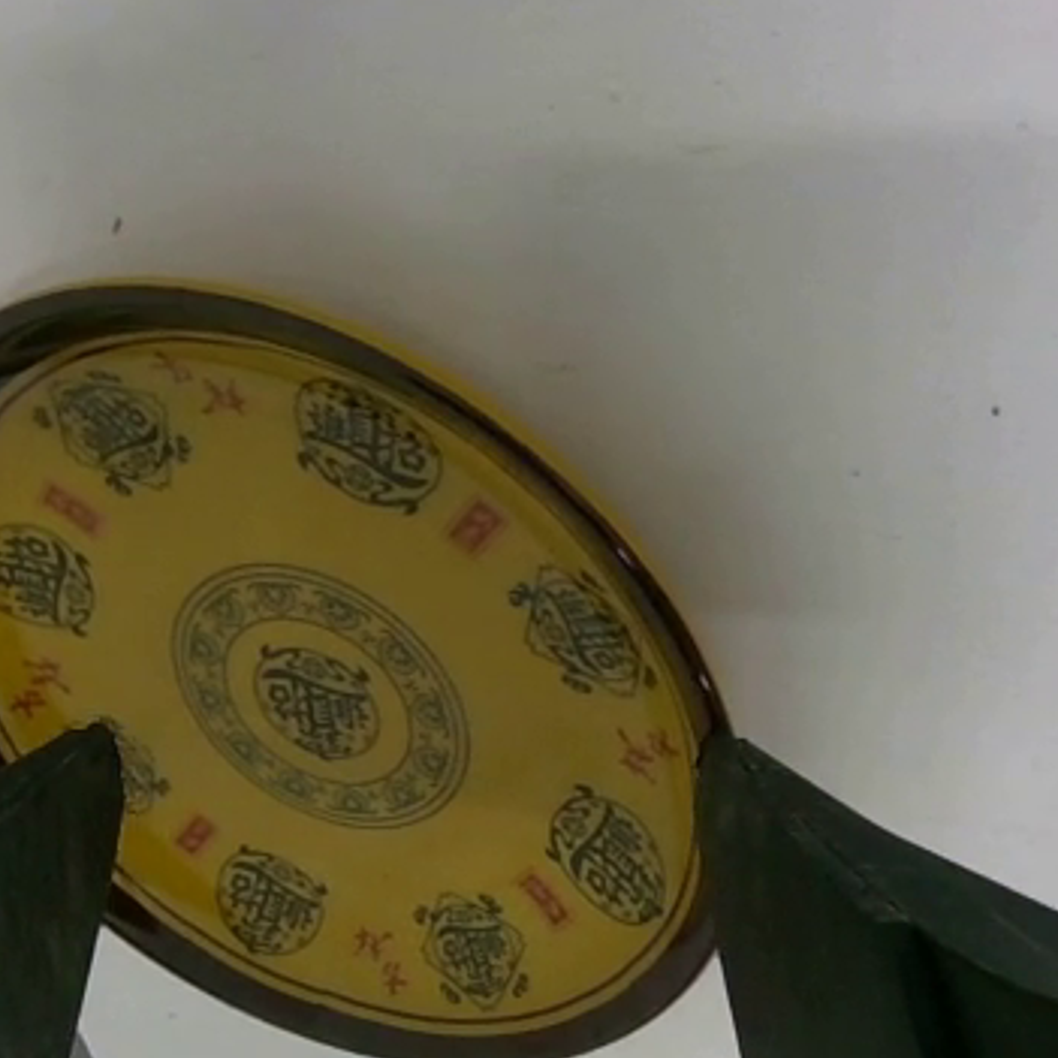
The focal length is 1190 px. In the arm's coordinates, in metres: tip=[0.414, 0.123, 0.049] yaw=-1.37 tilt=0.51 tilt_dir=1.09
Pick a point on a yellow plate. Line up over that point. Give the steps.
Yellow plate: at (411, 706)
Where the gripper would land: (499, 631)
Gap right in the image ≈ -0.016 m
Gap up in the image ≈ -0.018 m
Image right, in the arm's axes = (cos(yaw), sin(yaw)) = (cos(-1.37), sin(-1.37)) = (0.199, -0.980)
Image up, in the arm's axes = (-sin(yaw), cos(yaw)) = (0.980, 0.199)
Move = gap right × image right + gap up × image up = -0.016 × (0.199, -0.980) + (-0.018) × (0.980, 0.199) = (-0.021, 0.012) m
New position = tip + move = (0.414, 0.123) + (-0.021, 0.012) = (0.393, 0.135) m
Length of the move = √((-0.021)² + 0.012²) = 0.024 m
Lined up to begin with (within 0.02 m)? 0.024 ≥ 0.02, so no
